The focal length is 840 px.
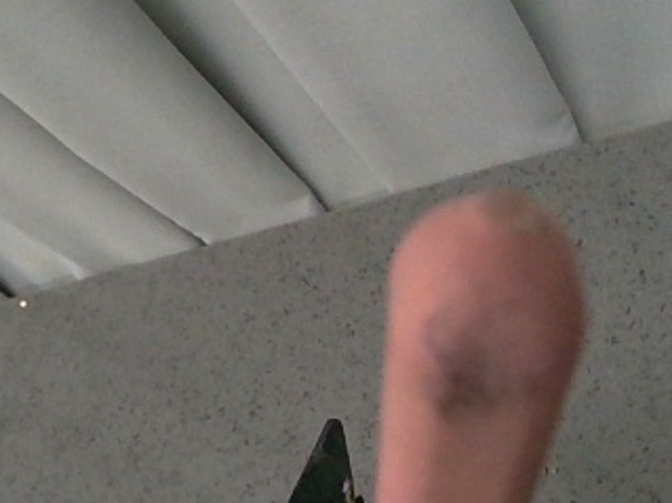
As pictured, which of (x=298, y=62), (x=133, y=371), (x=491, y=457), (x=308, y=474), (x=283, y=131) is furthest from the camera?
(x=133, y=371)

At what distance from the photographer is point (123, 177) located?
1.408ft

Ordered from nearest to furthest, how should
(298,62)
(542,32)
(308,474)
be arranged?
(308,474), (298,62), (542,32)

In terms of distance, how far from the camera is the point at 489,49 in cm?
35.7

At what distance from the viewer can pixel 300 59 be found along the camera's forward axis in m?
0.353

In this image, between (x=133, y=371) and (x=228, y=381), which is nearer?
(x=228, y=381)

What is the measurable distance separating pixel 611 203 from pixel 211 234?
22.3cm

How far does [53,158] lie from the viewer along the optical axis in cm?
43.3

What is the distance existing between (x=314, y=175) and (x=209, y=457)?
15.8 cm

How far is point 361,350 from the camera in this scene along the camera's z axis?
1.319 ft

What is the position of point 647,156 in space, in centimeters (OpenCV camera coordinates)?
(13.6, -4.1, 37.8)

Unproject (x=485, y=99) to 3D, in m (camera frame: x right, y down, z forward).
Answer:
(0.066, -0.067, 0.378)

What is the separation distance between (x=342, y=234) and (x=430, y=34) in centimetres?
13.4

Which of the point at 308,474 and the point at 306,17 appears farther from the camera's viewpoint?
the point at 306,17

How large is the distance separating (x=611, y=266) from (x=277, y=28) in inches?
6.69

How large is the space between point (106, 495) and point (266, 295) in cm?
13.6

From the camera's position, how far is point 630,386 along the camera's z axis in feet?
1.081

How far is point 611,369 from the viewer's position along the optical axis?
0.337 metres

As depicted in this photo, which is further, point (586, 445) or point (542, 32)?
point (542, 32)

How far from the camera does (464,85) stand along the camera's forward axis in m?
0.369

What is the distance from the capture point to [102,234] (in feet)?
1.636

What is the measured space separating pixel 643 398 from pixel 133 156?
0.256m

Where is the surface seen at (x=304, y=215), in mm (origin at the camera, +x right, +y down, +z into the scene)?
(-18, -20, 467)
